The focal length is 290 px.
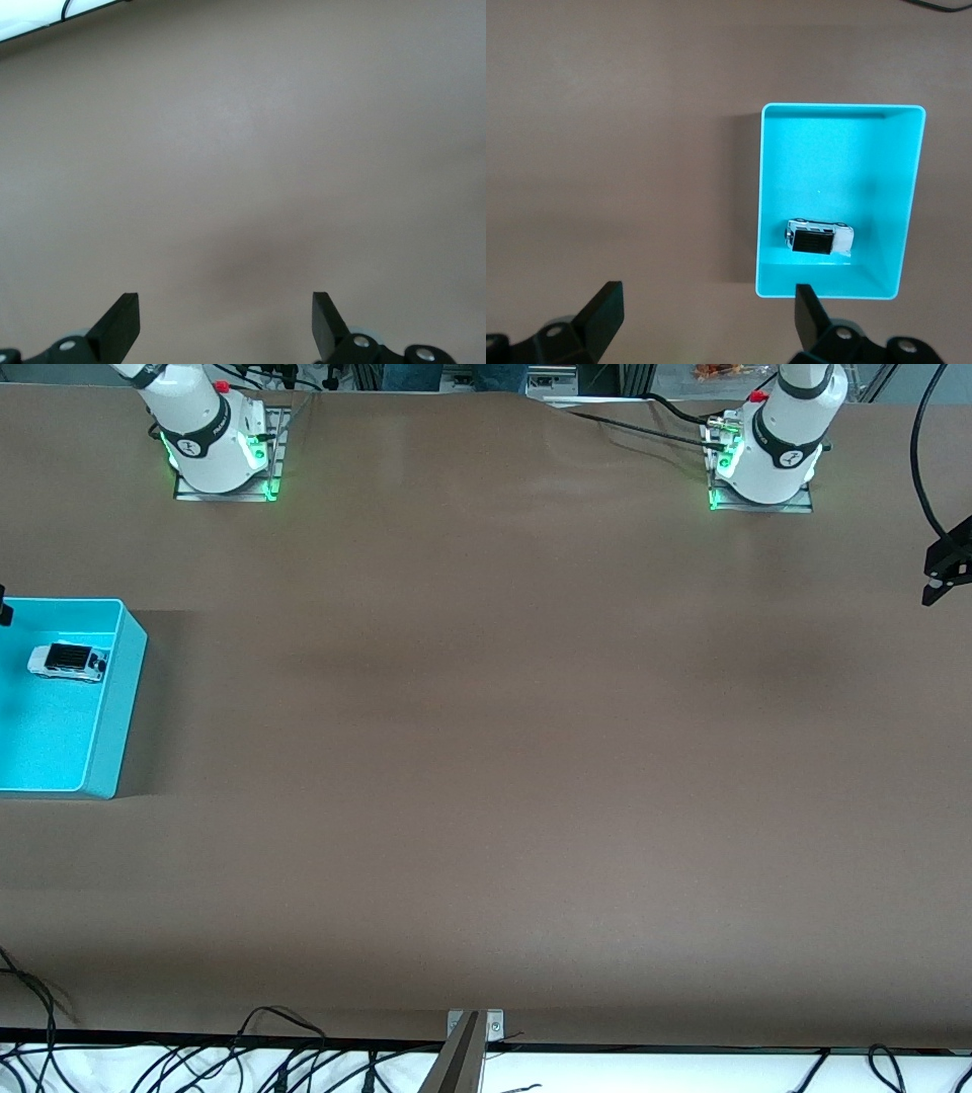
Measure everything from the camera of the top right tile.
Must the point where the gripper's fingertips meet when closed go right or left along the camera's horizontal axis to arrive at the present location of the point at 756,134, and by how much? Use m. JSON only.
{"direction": "right", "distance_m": 0.057}

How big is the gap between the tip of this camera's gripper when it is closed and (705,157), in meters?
0.394

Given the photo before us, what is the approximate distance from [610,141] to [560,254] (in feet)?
0.838

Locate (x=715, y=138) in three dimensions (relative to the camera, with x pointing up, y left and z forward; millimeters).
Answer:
(81, 29, 534)

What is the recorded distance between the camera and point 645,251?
580 mm

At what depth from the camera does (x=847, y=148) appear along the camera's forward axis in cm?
53.3

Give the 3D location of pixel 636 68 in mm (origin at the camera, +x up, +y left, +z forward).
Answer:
(202, 165, 512)

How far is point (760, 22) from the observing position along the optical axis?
0.494 metres

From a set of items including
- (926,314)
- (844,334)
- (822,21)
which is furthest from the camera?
(926,314)

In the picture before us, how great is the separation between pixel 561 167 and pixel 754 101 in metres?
0.381

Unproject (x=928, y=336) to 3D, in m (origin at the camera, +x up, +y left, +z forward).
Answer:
(-0.318, -0.407, 0.600)

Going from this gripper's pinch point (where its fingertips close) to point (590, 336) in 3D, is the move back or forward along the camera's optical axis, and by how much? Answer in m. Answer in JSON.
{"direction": "back", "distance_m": 0.047}

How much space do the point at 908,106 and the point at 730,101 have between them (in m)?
0.277

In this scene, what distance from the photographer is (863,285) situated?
1.677 feet

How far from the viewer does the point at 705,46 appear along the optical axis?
503mm

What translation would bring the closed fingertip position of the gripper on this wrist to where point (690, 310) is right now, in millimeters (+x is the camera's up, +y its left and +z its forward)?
(-205, 74, 440)

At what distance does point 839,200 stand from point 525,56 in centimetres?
62.2

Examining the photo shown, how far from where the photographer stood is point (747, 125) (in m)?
0.528

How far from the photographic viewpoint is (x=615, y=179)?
0.552m

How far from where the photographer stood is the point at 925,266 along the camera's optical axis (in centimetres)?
57.2

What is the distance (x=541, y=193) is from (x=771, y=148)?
44.7 cm

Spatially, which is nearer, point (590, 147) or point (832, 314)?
point (590, 147)

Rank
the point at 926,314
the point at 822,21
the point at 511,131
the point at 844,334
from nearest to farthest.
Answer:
the point at 844,334
the point at 822,21
the point at 511,131
the point at 926,314

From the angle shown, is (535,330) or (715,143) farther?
(535,330)

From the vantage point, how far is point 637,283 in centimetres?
59.3

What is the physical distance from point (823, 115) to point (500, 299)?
744 millimetres
